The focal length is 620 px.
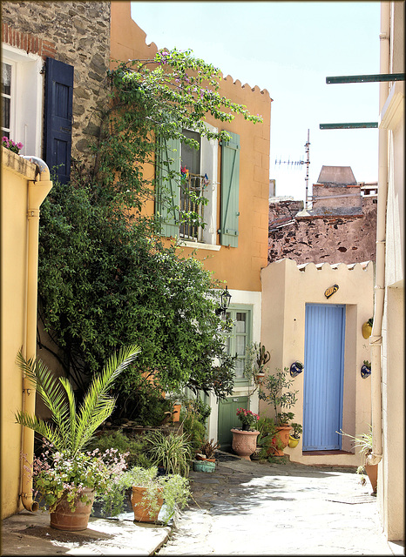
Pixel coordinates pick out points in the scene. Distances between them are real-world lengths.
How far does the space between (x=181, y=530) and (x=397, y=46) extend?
4593 mm

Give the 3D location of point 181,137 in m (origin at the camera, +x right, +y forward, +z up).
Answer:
(-0.29, 8.55, 1.93)

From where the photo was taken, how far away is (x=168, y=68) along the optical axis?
29.9ft

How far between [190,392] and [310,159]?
9920mm

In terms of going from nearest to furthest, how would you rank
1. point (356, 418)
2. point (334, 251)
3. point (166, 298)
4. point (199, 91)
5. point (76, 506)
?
point (76, 506)
point (166, 298)
point (199, 91)
point (356, 418)
point (334, 251)

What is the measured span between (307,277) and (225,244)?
5.50 ft

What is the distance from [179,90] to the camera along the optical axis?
29.2ft

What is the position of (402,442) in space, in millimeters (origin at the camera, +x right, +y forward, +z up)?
(1635, 5109, -1349)

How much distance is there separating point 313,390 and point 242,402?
1.36 metres

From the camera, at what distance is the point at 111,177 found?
7.96 m

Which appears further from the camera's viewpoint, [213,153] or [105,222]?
[213,153]

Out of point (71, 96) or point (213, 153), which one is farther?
point (213, 153)

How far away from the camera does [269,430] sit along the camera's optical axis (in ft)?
33.5

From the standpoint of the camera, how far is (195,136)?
999 cm

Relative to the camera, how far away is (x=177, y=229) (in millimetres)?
9188

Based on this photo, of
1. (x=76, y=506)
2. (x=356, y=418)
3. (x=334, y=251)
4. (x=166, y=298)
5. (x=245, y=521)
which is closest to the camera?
(x=76, y=506)

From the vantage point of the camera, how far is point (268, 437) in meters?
10.1

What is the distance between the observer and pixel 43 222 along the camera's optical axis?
21.8 feet

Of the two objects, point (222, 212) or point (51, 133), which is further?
point (222, 212)

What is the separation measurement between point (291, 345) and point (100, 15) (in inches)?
234

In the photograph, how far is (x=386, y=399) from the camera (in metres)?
5.40

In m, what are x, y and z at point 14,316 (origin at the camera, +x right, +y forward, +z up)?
(-1.58, 5.21, -0.32)

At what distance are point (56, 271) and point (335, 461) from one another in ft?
21.5
